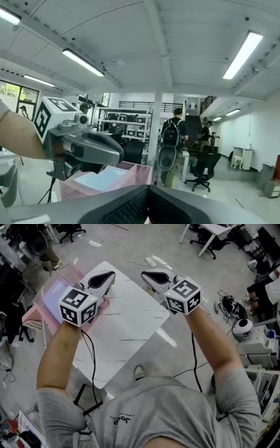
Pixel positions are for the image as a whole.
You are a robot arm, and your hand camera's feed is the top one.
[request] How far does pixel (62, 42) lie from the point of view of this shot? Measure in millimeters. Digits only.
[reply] 2041
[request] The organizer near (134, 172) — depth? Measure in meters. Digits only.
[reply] 0.531
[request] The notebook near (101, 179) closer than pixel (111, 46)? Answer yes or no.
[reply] Yes
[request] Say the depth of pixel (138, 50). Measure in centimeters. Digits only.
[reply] 239.3
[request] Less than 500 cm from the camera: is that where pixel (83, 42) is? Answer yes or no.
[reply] Yes
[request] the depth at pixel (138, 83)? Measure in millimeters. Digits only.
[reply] 4133
